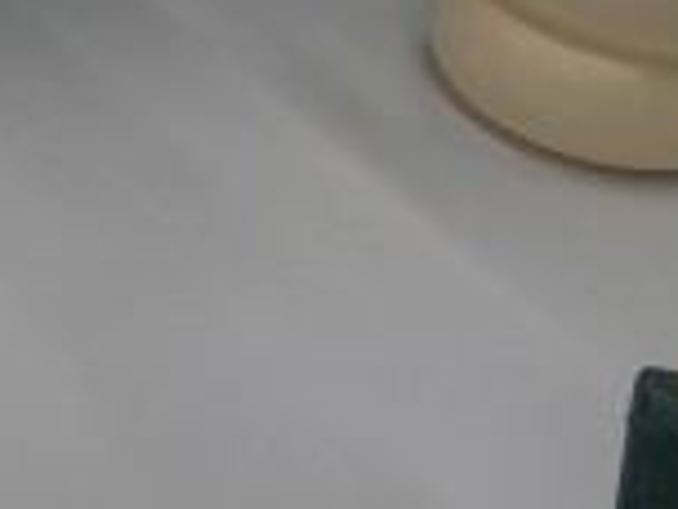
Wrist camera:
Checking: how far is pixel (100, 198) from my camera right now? 23 cm
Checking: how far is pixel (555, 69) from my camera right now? 26 cm
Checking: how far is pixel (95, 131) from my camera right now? 25 cm
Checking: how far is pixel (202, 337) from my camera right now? 20 cm
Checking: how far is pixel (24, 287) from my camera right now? 20 cm
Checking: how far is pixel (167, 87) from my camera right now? 27 cm
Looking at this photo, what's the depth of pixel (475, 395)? 20 cm
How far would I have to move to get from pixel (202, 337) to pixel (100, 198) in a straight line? 5 cm
